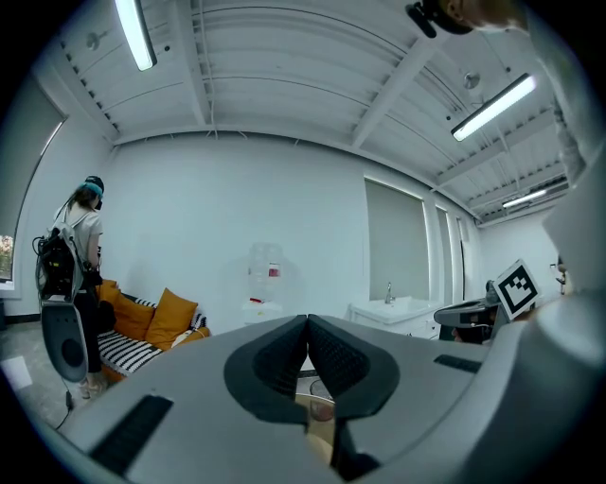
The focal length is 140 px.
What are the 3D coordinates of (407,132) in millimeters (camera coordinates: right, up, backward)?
(1361, 1493, -1392)

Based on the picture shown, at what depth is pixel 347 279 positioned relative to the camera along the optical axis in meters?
1.454

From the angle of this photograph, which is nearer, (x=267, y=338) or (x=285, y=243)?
(x=267, y=338)

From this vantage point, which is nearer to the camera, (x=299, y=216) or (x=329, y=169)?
(x=299, y=216)

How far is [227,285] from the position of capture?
1.175 metres

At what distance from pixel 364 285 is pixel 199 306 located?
5.474 feet

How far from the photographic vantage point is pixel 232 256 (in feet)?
4.041

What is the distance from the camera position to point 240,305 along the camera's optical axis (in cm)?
116.8

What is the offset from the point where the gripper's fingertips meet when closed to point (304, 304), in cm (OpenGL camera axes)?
(-2.2, -52.8, -119.3)

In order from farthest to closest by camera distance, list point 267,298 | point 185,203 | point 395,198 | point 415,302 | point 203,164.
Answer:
point 395,198, point 415,302, point 203,164, point 185,203, point 267,298

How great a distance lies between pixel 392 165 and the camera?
1838mm

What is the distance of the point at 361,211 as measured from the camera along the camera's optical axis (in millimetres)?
1659

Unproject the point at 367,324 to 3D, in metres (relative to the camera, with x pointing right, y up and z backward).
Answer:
(0.548, -0.718, -1.117)

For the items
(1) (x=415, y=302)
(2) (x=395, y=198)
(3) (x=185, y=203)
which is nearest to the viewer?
(3) (x=185, y=203)

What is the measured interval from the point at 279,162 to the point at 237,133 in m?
0.745

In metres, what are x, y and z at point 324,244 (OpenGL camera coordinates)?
(0.189, -0.005, -1.461)

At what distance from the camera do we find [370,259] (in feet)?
5.390

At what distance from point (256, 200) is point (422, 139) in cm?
238.3

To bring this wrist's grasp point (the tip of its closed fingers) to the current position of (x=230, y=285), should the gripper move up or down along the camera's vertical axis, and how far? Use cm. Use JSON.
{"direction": "down", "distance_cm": 31.9}

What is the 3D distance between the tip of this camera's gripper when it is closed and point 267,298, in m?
1.043

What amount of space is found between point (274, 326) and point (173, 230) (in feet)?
5.467

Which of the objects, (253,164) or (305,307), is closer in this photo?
(305,307)

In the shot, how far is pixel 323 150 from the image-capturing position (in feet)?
5.585

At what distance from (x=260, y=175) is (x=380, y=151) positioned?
171.0cm

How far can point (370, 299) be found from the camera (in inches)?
60.96

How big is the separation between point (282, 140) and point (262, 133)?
0.283 m

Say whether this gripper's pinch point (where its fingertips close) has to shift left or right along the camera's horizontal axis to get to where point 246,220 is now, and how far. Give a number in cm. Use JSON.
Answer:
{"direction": "left", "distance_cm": 58.0}
